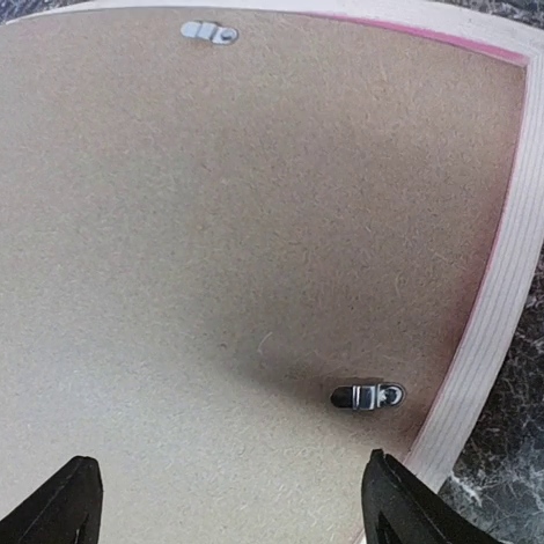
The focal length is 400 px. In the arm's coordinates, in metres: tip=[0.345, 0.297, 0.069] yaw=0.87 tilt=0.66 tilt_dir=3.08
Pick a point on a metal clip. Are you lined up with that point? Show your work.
Metal clip: pixel (211, 31)
Where the gripper would land if lowered straight down: (279, 437)
Offset right in the image ≈ -0.023 m
Offset up in the image ≈ 0.157 m
Image right, in the arm's axes = (cos(yaw), sin(yaw)) = (cos(0.87), sin(0.87)) = (0.645, 0.764)
Image up, in the arm's axes = (-sin(yaw), cos(yaw)) = (-0.764, 0.645)
Move = offset right × image right + offset up × image up = -0.023 × (0.645, 0.764) + 0.157 × (-0.764, 0.645) = (-0.135, 0.084) m
Goal = tip + move = (0.345, 0.297) + (-0.135, 0.084) = (0.210, 0.381) m
Length of the move = √((-0.135)² + 0.084²) = 0.159 m
Lined up (within 0.02 m)? 0.159 ≥ 0.02, so no
